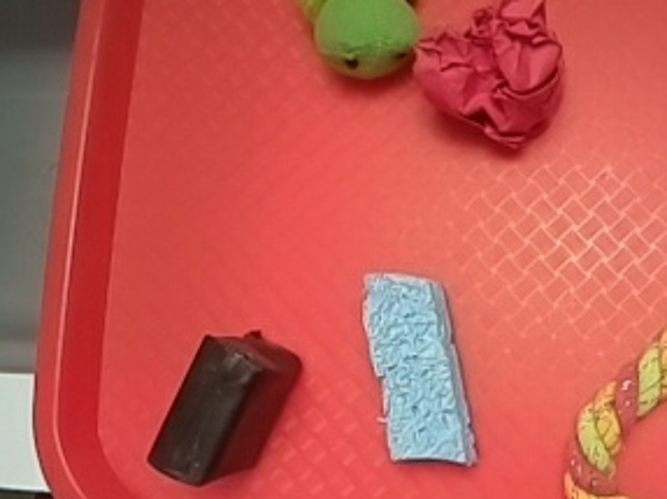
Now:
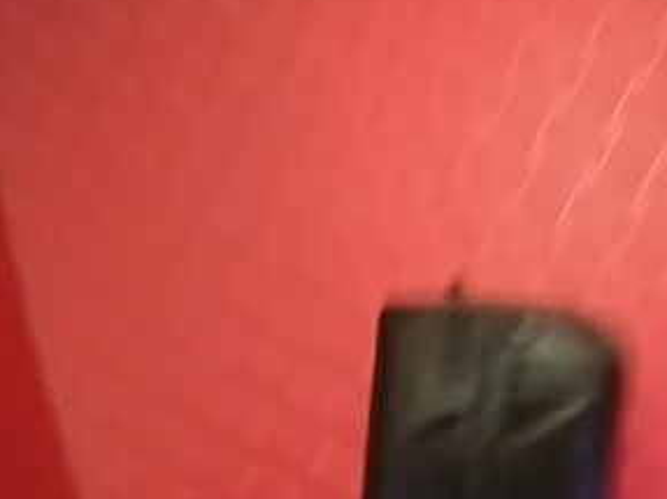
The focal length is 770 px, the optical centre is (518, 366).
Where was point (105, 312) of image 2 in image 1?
[124, 297]
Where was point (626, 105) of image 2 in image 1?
[335, 290]
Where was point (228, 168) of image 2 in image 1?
[188, 261]
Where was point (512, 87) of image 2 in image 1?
[298, 269]
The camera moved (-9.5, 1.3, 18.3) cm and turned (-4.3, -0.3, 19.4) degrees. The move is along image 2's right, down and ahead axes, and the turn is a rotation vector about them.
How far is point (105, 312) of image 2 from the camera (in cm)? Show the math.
In image 1: (124, 297)
Lens distortion: too large to triangulate
Depth by eye ~ 11.7 cm
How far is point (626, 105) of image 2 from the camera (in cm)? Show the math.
In image 1: (335, 290)
Lens distortion: small
With the camera's turn undone = (335, 290) rotated by (4.3, 0.3, -19.4) degrees = (313, 298)
Parallax in x = 313 - 626 = -313 px
Pixels from centre = 313 - 518 = -205 px
Depth = (focal length * move right - pixels from centre * move ahead) / parallax = (770 * (-9.5) - (-205) * 18.3) / (-313) = (-7315 - (-3751.5)) / (-313) = -3563.5 / (-313) = 11.4 cm
